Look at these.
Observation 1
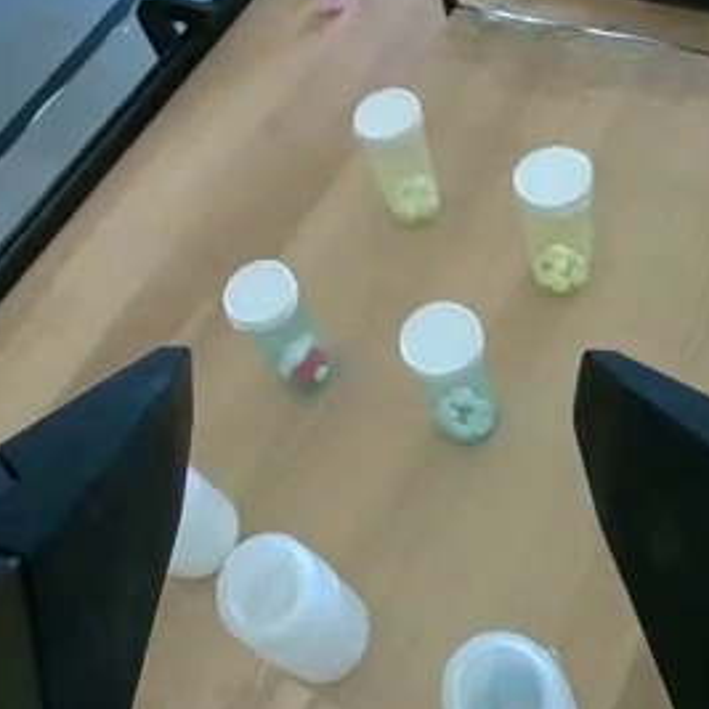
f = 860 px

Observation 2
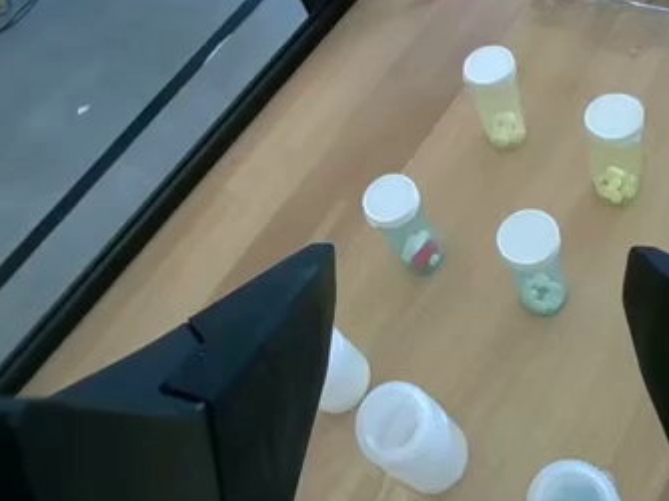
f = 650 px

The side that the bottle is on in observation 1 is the right.
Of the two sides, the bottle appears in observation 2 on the right.
